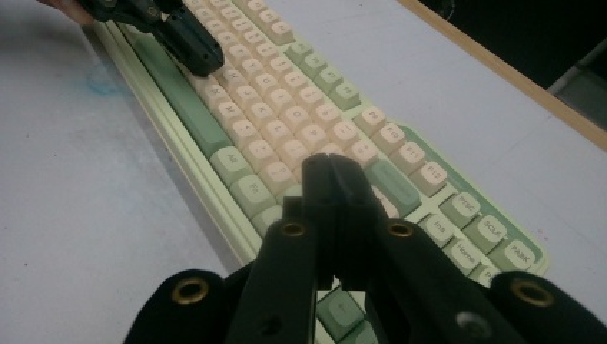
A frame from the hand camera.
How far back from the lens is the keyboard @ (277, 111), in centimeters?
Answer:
I'd say 21.5 cm.
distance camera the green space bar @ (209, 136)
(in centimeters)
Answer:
Estimated at 18.6 cm.
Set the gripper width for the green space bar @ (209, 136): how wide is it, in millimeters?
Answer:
17 mm, roughly.
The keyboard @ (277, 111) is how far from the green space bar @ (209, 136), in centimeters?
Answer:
About 5.2 cm apart.
